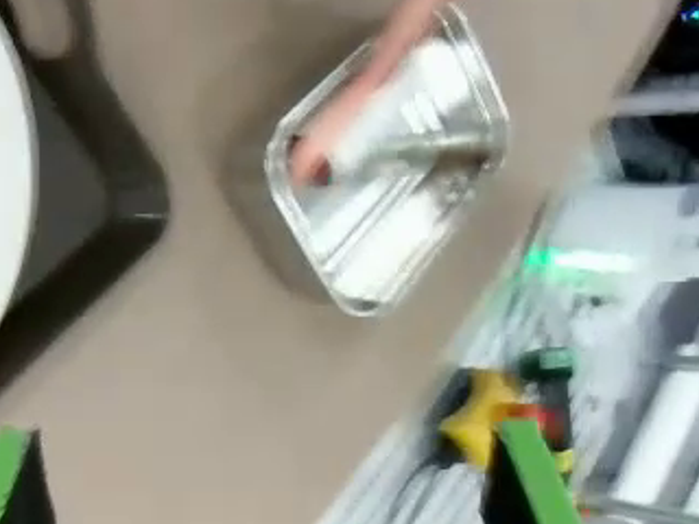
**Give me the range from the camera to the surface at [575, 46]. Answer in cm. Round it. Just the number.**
71

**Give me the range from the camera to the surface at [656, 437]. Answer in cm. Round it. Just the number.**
117

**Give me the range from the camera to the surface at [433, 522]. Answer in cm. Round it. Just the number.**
83

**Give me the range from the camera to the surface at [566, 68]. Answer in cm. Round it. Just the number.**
70

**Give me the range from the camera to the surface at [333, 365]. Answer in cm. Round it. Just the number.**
50

